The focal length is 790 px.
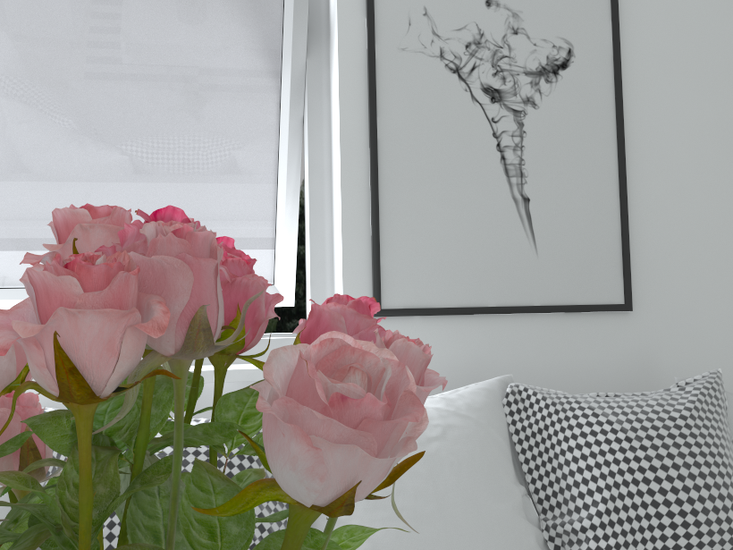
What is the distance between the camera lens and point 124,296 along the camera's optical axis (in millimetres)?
314

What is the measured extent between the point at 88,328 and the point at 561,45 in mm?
2090

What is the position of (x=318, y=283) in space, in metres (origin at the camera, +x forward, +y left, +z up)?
(2.15, 0.13, -0.02)

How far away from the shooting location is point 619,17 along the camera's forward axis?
221 cm

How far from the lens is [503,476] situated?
157cm

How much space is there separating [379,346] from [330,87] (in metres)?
1.87

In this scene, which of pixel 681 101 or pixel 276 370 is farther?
pixel 681 101

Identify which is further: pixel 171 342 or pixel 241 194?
pixel 241 194

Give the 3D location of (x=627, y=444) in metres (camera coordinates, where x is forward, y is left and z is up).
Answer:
(1.60, -0.52, -0.34)

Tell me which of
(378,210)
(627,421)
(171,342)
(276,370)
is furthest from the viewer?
(378,210)

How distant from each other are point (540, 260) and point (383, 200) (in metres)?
0.46

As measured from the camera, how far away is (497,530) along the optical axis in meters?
1.49

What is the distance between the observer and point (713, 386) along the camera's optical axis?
177 centimetres

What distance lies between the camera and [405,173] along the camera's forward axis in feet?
6.78

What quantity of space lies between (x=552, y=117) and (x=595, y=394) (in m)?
0.78

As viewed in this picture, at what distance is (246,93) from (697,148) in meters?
1.29

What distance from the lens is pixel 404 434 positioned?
0.28 meters

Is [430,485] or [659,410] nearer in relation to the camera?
[430,485]

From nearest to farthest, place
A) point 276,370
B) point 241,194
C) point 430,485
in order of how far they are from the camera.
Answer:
point 276,370
point 430,485
point 241,194

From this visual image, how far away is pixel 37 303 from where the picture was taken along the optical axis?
0.31 m

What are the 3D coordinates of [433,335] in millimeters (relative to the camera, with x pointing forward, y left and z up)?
(2069, -175, -158)

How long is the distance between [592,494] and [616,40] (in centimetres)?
128

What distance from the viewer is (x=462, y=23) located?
2120 mm
